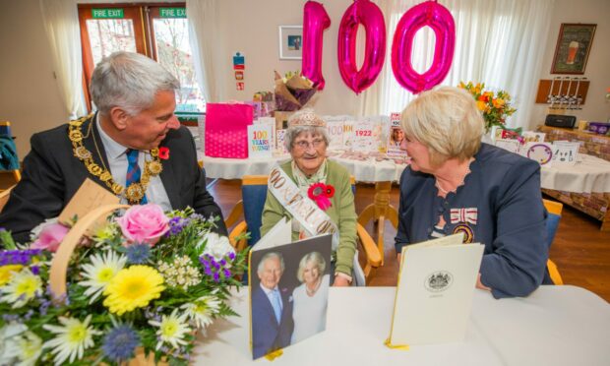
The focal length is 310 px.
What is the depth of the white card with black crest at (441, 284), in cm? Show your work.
Edges: (446, 236), (426, 345)
Physical span ~ 26.5 cm
Apparent span = sqrt((446 - 426)**2 + (345 - 236)**2) = 111 px
Depth = focal length * physical span / apparent span = 310 * 26.5 / 111 = 74.0 cm
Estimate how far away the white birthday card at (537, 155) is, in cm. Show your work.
Edges: (521, 153), (554, 153)
Physical span ~ 26.0 cm
Apparent span = 554 - 521 = 33 px
Depth = focal length * physical span / apparent span = 310 * 26.0 / 33 = 244.2 cm
